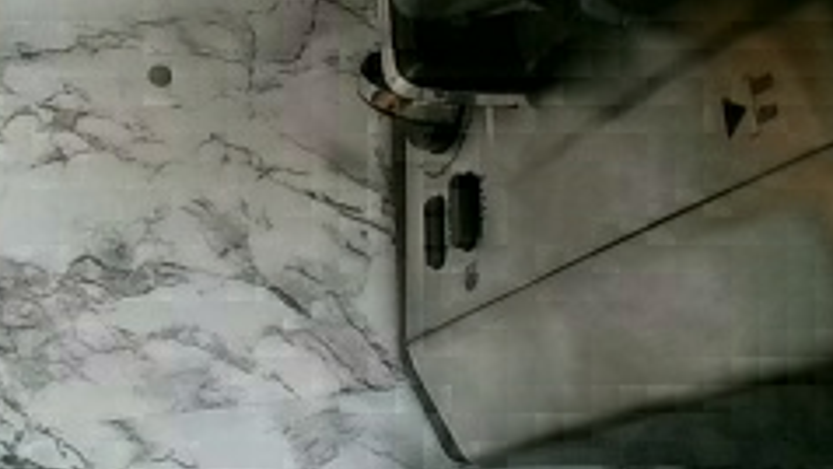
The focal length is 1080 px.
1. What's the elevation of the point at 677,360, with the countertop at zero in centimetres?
11.1 cm.
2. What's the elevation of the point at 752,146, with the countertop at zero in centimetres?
14.2 cm.
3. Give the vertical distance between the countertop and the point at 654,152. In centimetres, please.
12.4 cm.
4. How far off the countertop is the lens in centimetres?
25.6 cm.
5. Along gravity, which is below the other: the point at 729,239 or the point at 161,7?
The point at 161,7.
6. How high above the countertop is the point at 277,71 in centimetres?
0.0 cm.
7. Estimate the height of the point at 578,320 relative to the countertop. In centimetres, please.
9.3 cm.
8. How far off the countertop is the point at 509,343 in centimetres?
7.0 cm.
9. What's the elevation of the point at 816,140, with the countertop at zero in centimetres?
15.1 cm.
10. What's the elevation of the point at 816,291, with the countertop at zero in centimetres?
13.9 cm.
